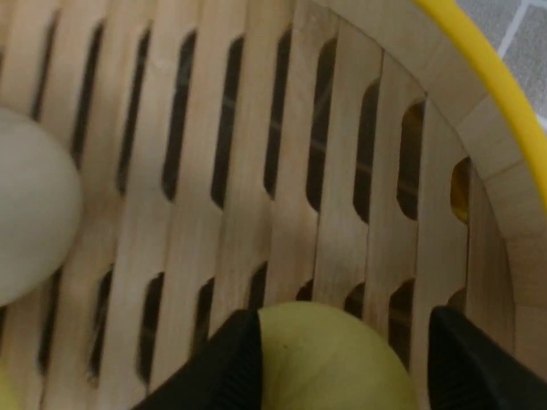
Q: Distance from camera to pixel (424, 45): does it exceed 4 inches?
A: yes
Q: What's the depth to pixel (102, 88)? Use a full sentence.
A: Pixel (102, 88) has a depth from the camera of 6.8 inches.
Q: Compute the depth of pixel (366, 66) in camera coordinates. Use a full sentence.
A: The range from the camera to pixel (366, 66) is 6.4 inches.
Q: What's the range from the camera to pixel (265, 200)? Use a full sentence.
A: Measured from the camera, pixel (265, 200) is 6.4 inches away.
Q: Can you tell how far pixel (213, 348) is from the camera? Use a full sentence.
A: The camera is separated from pixel (213, 348) by 3.8 inches.
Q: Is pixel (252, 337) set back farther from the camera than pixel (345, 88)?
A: no
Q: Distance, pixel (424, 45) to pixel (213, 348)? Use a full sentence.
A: The segment joining pixel (424, 45) and pixel (213, 348) has a length of 3.9 inches.
